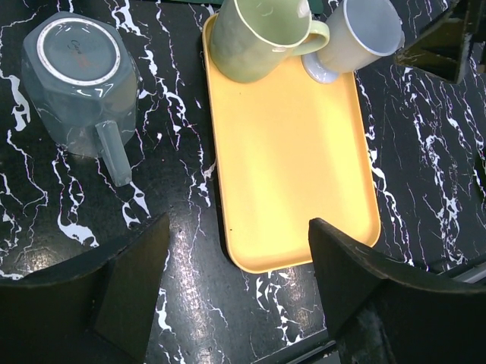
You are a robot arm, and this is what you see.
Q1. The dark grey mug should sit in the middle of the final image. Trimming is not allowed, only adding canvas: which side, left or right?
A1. Left

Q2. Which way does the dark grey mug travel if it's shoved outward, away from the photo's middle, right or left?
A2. Left

